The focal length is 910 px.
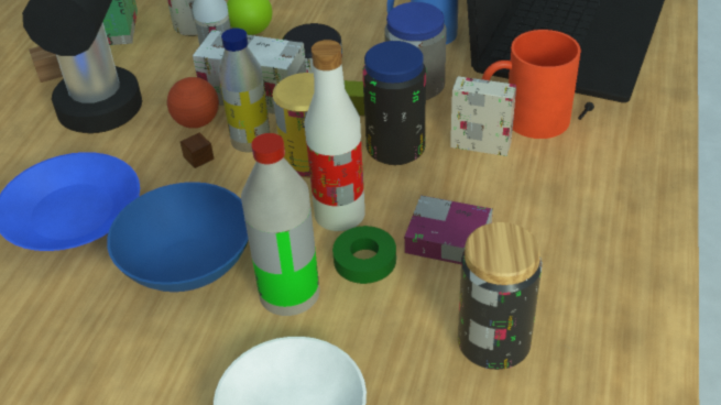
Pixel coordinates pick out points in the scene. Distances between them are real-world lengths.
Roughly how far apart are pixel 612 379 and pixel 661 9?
0.679m

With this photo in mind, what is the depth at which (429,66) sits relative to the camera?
3.881 feet

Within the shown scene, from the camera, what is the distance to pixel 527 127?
115.1 centimetres

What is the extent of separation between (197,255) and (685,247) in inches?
21.51

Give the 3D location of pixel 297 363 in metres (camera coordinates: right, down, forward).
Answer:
(-0.062, 0.160, 0.904)

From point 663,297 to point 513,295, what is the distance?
0.231m

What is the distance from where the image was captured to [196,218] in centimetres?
105.6

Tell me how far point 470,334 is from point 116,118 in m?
0.583

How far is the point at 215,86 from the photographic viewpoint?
121.6 centimetres

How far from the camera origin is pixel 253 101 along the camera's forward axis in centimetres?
111.3

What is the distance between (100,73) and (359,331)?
504mm

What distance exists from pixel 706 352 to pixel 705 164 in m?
0.601

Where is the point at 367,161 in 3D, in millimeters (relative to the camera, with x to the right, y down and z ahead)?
(8, -52, 1141)

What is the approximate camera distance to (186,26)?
1349 millimetres

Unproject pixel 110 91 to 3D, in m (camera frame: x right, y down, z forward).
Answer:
(-0.328, -0.145, 1.200)

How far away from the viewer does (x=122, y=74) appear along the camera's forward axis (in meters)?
1.239

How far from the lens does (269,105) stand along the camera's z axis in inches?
47.61

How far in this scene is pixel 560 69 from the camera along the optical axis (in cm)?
108.7

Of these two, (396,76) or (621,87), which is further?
(621,87)
